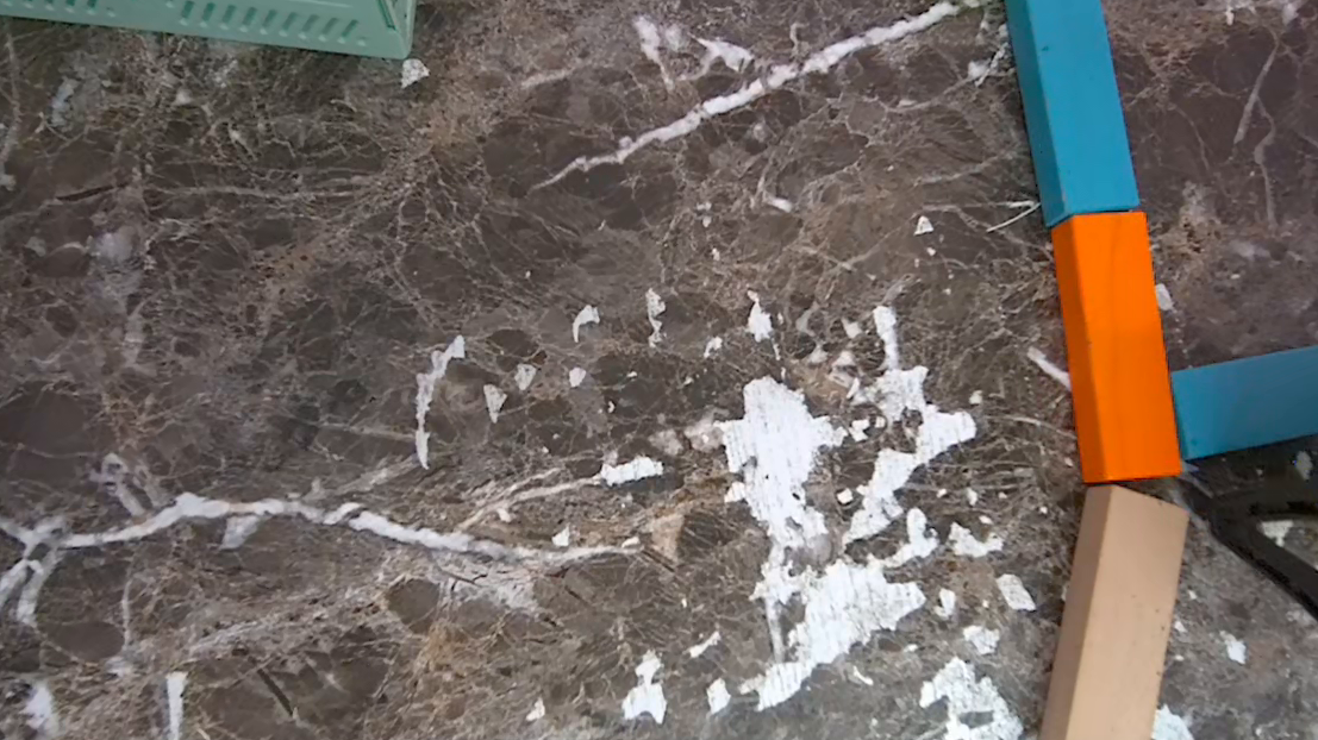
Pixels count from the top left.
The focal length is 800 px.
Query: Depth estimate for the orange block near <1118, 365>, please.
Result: The orange block near <1118, 365> sits about 279 mm away.
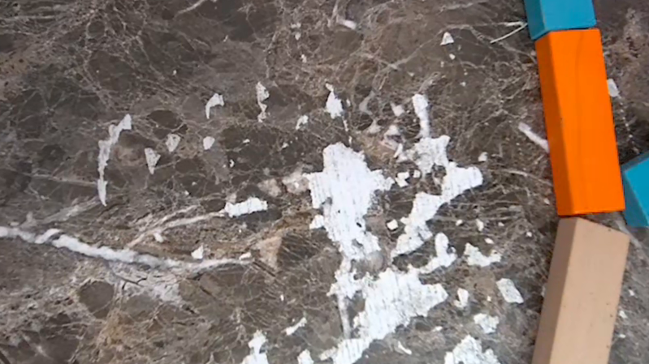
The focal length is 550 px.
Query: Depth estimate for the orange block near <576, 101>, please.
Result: The orange block near <576, 101> sits about 278 mm away.
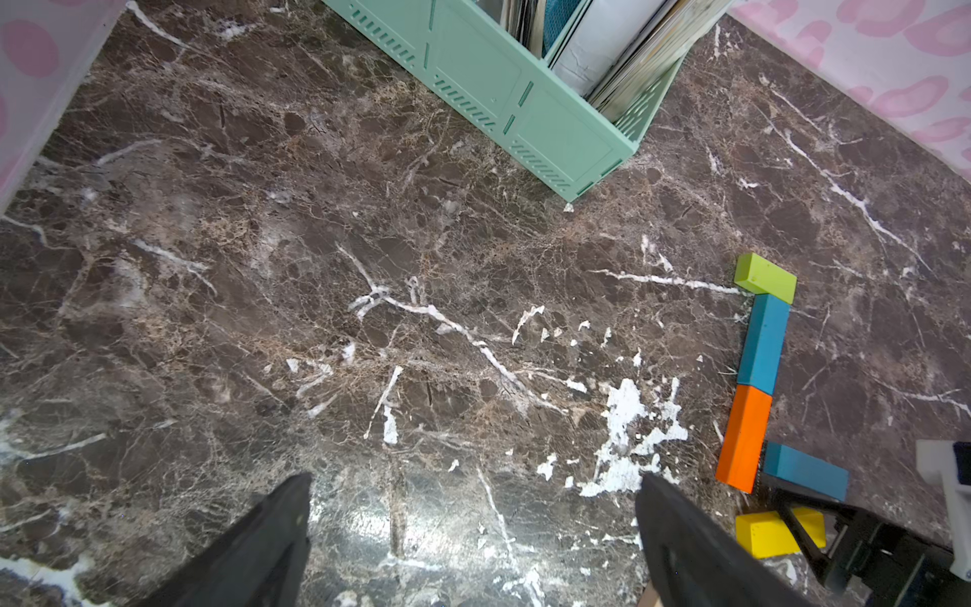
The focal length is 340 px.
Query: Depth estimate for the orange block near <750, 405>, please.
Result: The orange block near <750, 405> sits about 323 mm away.
